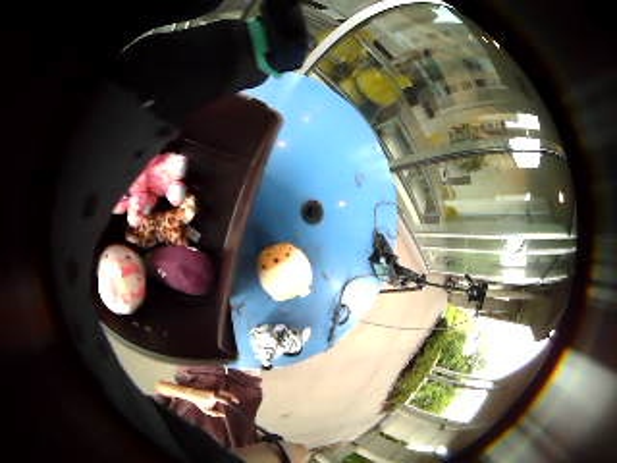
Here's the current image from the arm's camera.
- From the camera's point of view, how much farther is the point at (380, 253) than the point at (187, 213)? [centimeters] Tell me briefly.
- The gap is 34.0 centimetres.
- distance from the point at (187, 213) to the point at (380, 253)? [centimeters] Tell me briefly.
- It's about 61.5 centimetres.
